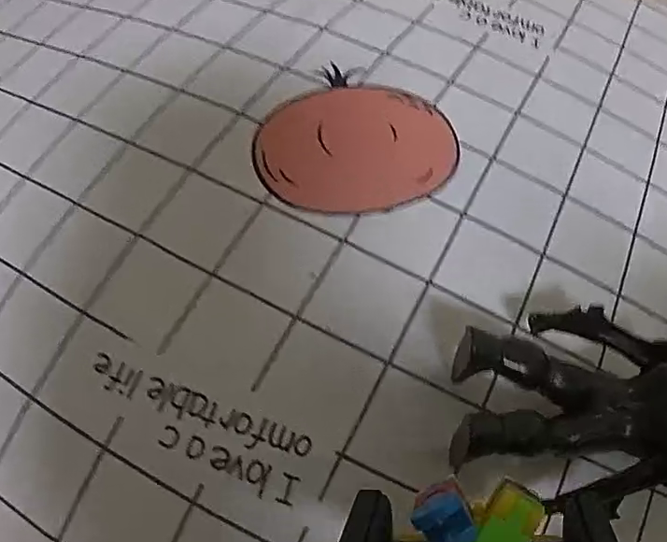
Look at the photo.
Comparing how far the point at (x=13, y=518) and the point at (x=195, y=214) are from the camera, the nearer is the point at (x=13, y=518).
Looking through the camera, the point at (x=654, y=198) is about 19.5 cm away.
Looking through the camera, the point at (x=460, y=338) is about 16.2 cm away.
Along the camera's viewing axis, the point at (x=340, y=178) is 18.8 cm out.
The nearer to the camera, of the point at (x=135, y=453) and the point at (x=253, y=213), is the point at (x=135, y=453).
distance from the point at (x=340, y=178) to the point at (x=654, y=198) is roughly 11.9 cm
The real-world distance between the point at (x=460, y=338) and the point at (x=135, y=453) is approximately 9.7 cm.
